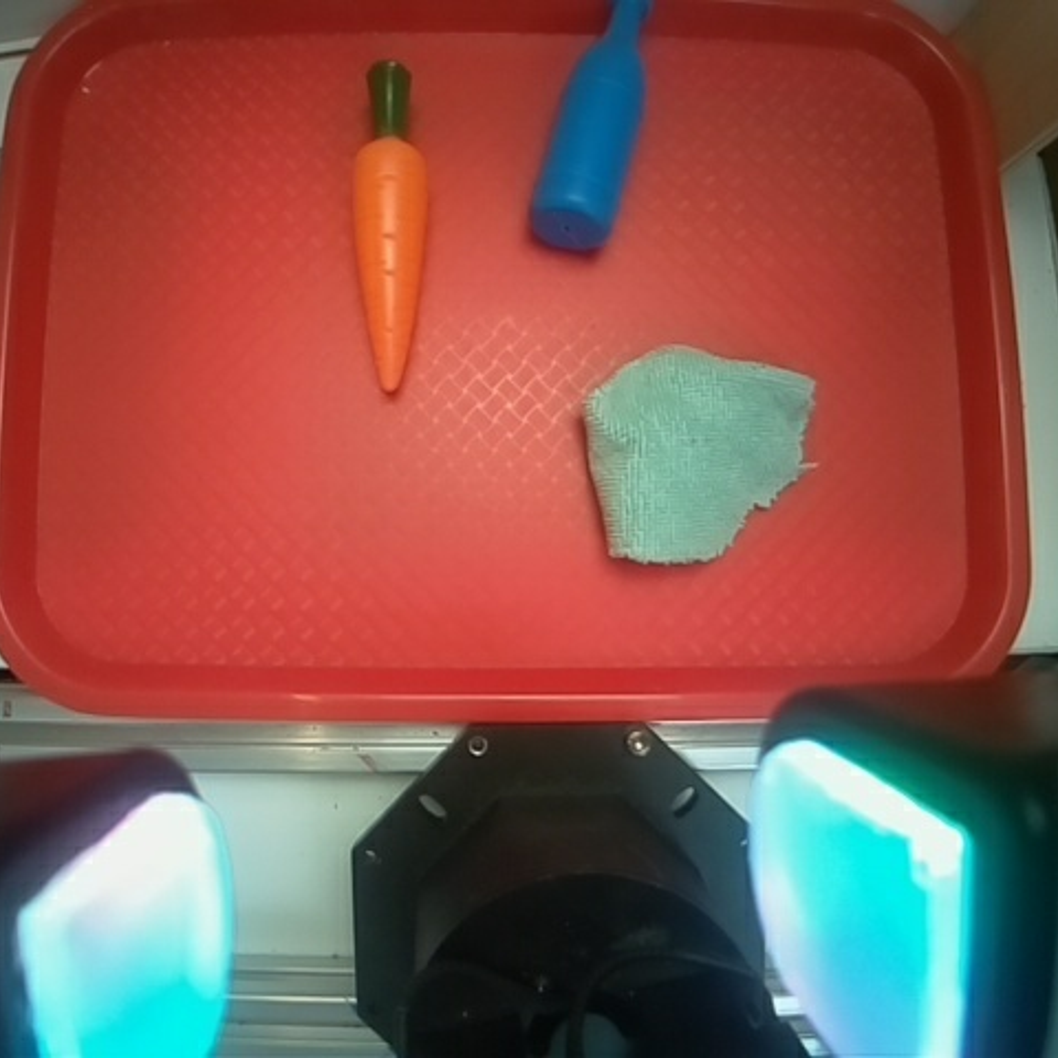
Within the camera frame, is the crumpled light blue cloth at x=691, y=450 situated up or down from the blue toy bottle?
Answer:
down
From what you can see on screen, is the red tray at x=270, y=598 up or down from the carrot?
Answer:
down
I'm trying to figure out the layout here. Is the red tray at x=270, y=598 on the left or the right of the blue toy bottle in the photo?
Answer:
left
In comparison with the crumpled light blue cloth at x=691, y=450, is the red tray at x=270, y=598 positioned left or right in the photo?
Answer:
left
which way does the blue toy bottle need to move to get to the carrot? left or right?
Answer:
left
